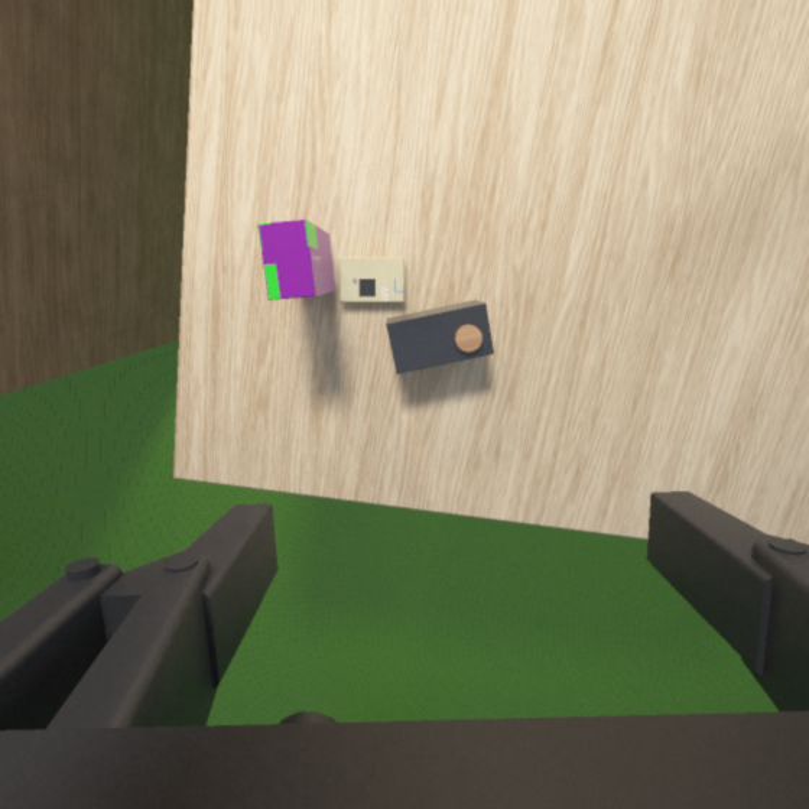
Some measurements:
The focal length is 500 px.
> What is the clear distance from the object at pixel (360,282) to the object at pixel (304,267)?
0.5 cm
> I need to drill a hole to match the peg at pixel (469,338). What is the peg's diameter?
2.0 cm
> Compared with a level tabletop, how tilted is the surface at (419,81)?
0°
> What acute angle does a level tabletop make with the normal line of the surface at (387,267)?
90°
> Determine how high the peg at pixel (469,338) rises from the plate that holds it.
0.7 cm
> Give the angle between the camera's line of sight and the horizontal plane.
75°
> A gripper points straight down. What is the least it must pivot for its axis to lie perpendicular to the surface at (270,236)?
0°
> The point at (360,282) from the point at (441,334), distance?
8.3 cm
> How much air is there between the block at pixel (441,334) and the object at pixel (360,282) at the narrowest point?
1.1 cm
